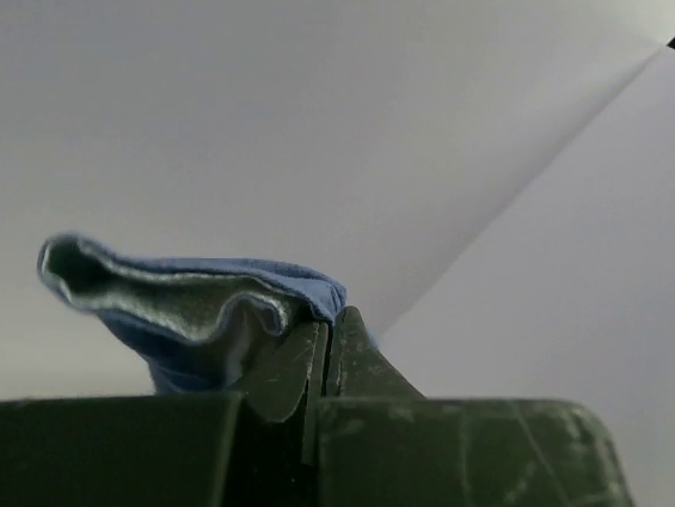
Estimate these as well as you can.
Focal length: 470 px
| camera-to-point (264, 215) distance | 59.3 cm. |
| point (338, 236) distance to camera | 69.7 cm. |
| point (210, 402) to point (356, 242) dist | 69.5 cm. |
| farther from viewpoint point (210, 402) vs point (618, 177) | Point (618, 177). |
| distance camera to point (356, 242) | 73.0 cm. |
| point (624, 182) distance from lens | 77.3 cm. |
